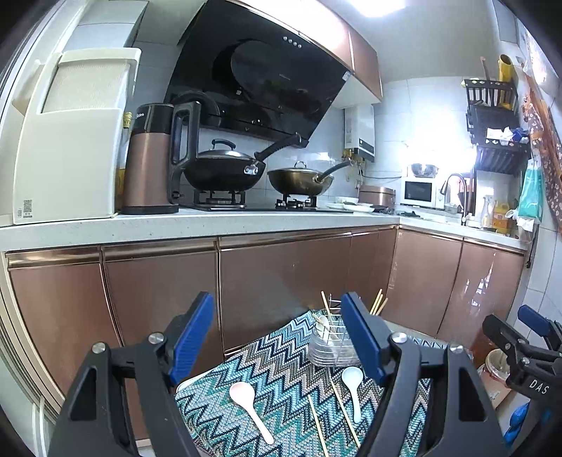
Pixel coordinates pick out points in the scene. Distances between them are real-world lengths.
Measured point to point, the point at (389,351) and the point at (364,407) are 399 mm apart.
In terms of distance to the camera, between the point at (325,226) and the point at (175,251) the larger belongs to the point at (325,226).
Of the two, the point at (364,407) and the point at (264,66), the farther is the point at (264,66).
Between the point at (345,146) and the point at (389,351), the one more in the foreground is the point at (389,351).
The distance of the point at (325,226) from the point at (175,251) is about 476 mm.
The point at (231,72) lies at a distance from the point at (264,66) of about 154 mm.
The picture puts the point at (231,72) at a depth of 632 mm.
